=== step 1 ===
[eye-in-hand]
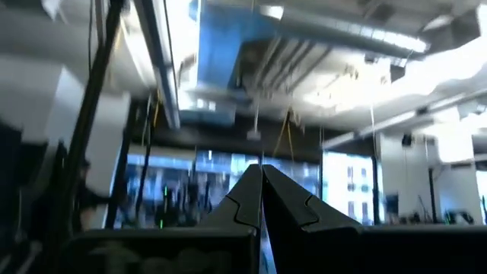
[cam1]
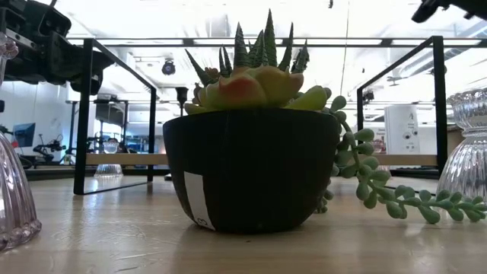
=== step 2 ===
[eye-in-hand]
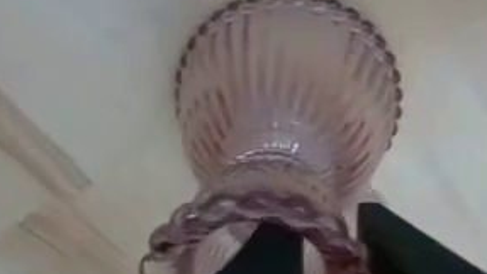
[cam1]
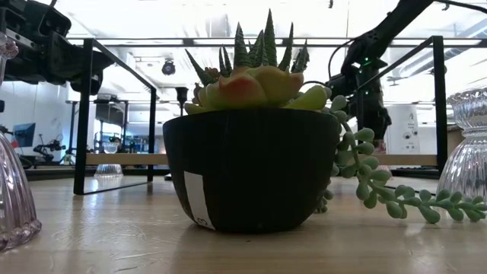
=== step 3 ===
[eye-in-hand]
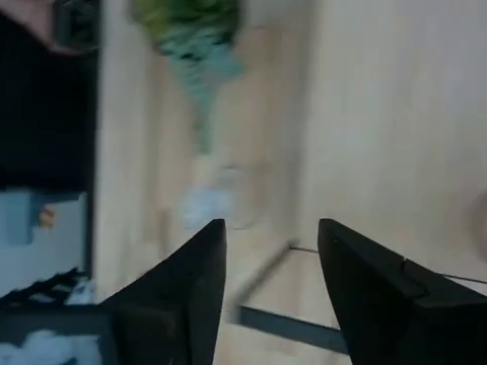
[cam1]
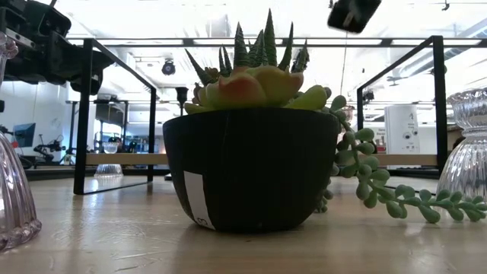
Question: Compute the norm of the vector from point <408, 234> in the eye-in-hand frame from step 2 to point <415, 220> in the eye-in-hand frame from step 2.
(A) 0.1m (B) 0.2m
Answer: (A)

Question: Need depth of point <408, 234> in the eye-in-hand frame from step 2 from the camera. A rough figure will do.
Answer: 0.1m

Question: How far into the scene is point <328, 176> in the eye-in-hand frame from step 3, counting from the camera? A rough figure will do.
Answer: 0.3m

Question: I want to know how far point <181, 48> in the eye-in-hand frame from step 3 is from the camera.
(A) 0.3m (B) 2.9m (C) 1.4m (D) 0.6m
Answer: (A)

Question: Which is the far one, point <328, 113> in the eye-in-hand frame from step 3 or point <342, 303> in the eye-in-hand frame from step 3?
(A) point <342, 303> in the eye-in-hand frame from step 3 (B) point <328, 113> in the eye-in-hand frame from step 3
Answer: (B)

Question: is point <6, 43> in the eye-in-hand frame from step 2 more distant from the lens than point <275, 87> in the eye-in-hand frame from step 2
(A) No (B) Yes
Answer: (B)

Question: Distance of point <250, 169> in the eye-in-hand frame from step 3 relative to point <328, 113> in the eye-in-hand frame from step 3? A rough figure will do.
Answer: 0.1m

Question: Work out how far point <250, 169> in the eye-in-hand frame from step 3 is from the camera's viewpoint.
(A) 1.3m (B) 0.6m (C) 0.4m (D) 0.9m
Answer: (C)

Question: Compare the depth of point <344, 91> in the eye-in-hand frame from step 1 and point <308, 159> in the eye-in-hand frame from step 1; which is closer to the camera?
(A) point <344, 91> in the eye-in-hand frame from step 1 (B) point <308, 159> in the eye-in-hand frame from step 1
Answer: (A)

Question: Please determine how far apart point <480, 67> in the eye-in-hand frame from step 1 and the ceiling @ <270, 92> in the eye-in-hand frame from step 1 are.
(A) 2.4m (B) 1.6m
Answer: (A)

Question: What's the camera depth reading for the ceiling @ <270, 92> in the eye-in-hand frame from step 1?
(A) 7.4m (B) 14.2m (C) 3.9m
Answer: (C)

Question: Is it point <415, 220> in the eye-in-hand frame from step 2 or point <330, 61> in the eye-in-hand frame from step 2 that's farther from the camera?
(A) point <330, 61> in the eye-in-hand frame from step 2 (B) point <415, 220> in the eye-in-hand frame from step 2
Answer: (B)

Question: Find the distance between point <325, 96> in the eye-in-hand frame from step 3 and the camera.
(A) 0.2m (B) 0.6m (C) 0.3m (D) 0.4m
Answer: (C)

